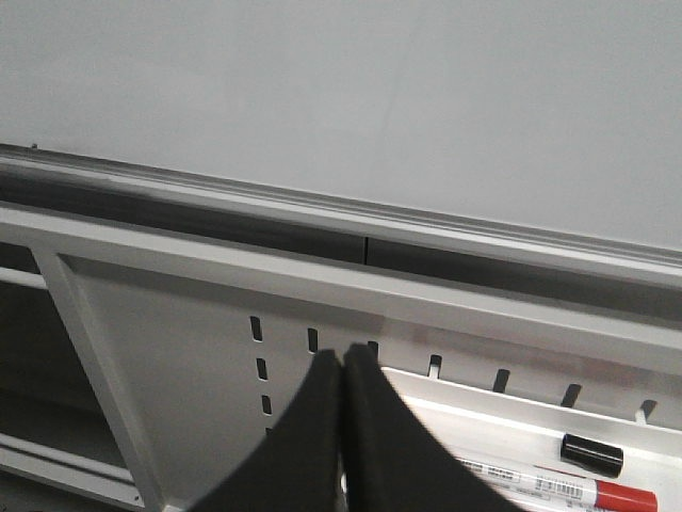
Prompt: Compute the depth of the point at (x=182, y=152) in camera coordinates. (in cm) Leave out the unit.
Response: 27.7

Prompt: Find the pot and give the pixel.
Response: Can't see any pot.

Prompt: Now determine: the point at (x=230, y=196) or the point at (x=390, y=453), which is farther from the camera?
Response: point at (x=230, y=196)

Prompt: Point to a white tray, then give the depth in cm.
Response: (x=512, y=428), 33.2cm

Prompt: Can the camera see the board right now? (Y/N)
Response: Y.

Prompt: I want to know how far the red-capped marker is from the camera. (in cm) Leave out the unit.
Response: 29.9

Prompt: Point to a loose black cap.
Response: (x=591, y=453)

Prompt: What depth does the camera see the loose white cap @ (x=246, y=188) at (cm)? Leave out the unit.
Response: Loose white cap not found.

